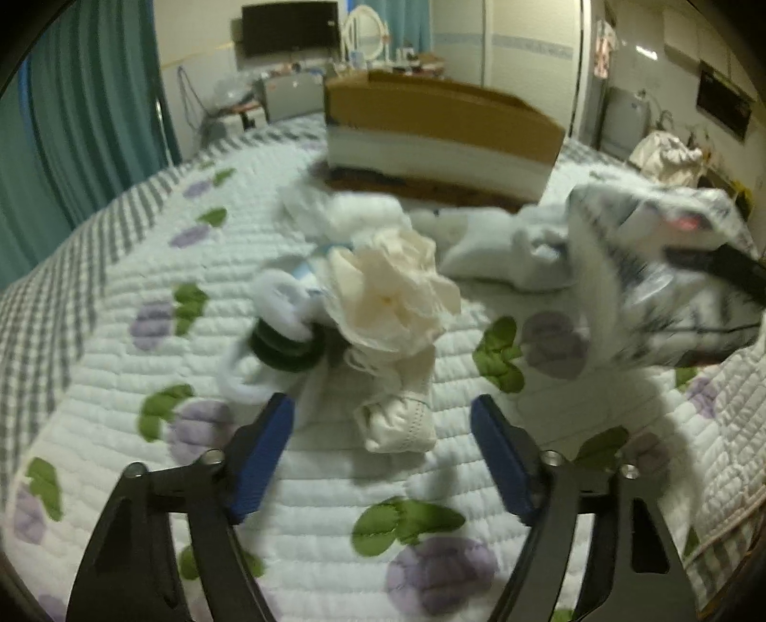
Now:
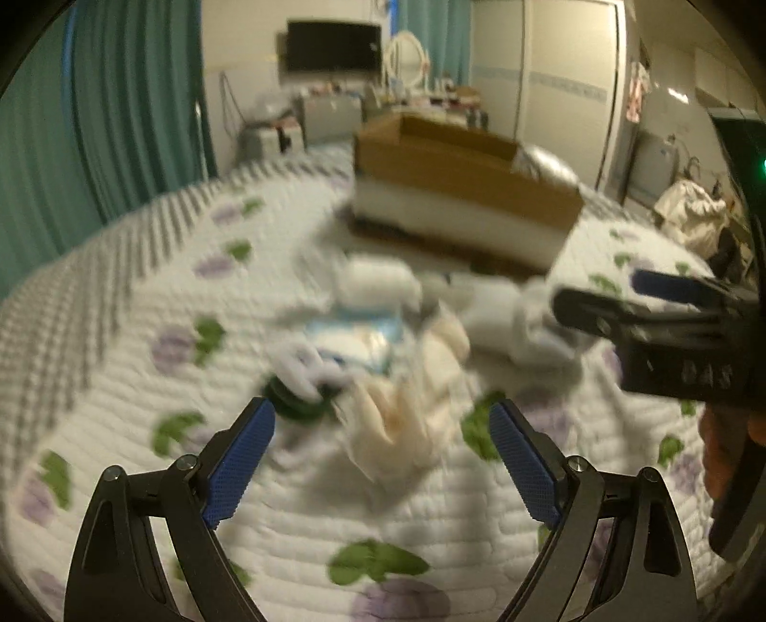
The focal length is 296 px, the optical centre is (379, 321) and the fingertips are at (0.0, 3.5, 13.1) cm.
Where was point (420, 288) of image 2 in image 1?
[409, 220]
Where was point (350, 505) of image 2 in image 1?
[366, 462]
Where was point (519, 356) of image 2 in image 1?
[522, 281]
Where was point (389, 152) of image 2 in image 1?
[361, 96]
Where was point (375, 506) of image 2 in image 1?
[395, 459]
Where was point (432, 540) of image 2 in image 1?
[463, 488]
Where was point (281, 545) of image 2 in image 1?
[295, 519]
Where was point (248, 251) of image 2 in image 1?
[224, 216]
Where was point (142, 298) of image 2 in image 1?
[117, 280]
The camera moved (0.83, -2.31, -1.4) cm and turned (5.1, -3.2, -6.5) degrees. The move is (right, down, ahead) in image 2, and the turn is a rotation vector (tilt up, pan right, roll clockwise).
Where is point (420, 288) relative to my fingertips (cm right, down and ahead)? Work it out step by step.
In image 1: (409, 220)
Lens distortion: too large to triangulate
Depth ≈ 20.7 cm
Right of the camera = (x − centre x) × depth ÷ focal length = (420 − 379) × 20.7 ÷ 296 = 2.9 cm
Down from the camera = (y − centre y) × depth ÷ focal length = (288 − 321) × 20.7 ÷ 296 = -2.3 cm
From the fingertips = (right, down, depth) − fingertips = (2.9, -2.3, 20.7) − (0.0, 3.5, 13.1) = (2.9, -5.8, 7.6) cm
Between the fingers? no
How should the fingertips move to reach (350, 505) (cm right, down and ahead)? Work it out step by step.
In image 1: (366, 462)
Lens distortion: too large to triangulate
Depth ≈ 13.8 cm
Right of the camera ≈ -1.6 cm
Down from the camera ≈ 10.0 cm
From the fingertips = (right, down, depth) − fingertips = (-1.6, 10.0, 13.8) − (0.0, 3.5, 13.1) = (-1.6, 6.5, 0.7) cm
Between the fingers? no
